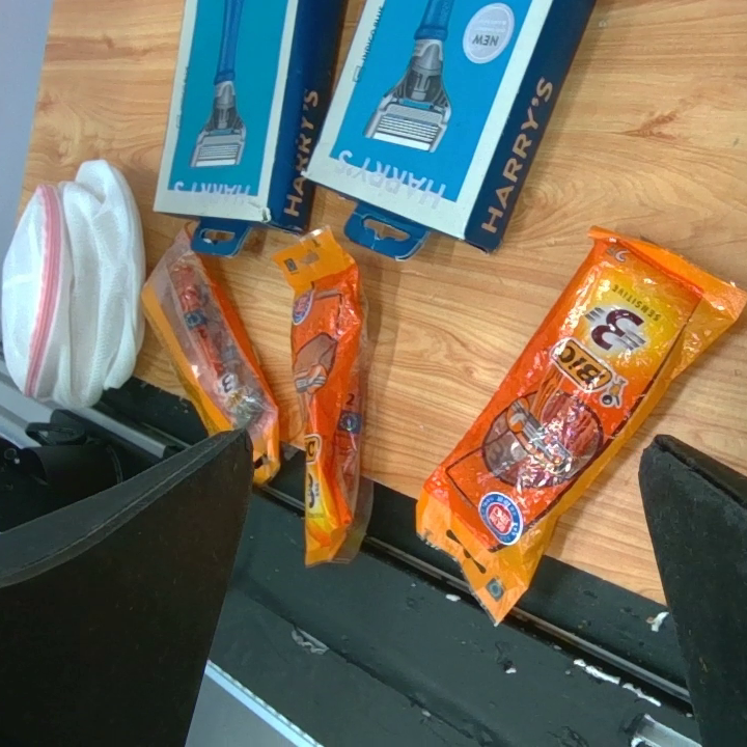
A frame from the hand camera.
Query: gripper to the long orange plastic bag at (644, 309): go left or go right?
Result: Right!
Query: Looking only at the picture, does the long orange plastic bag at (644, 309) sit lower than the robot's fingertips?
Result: Nope.
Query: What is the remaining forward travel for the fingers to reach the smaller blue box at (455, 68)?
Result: The smaller blue box at (455, 68): 23.4 cm.
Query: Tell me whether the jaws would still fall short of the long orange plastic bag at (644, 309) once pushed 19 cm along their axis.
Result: nope
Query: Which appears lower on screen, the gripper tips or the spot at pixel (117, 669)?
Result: The spot at pixel (117, 669) is lower in the image.
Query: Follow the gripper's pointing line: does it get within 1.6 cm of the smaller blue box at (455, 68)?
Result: nope
